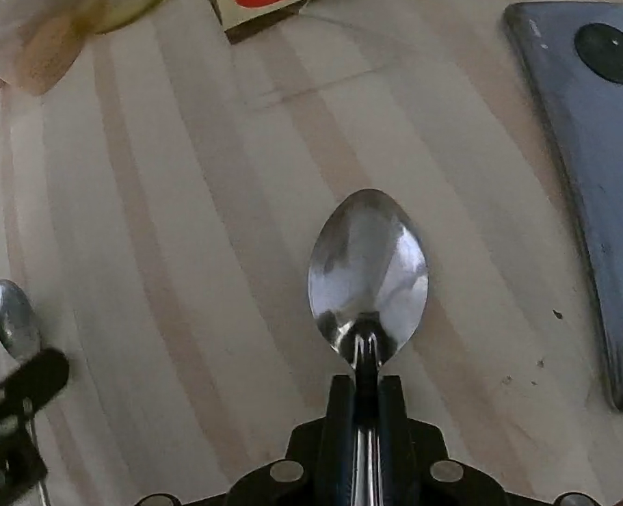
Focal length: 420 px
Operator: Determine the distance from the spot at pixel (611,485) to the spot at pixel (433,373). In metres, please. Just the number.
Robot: 0.081
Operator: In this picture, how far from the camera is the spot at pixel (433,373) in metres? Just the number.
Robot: 0.126
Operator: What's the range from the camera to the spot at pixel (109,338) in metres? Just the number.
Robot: 0.155
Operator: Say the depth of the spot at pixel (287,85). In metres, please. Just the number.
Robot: 0.155
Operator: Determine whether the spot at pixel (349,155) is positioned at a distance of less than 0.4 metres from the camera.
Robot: yes
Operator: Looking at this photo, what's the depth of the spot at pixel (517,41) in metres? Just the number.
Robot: 0.134
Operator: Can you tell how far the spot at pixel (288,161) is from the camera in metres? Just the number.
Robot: 0.149
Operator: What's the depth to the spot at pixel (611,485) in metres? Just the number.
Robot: 0.104
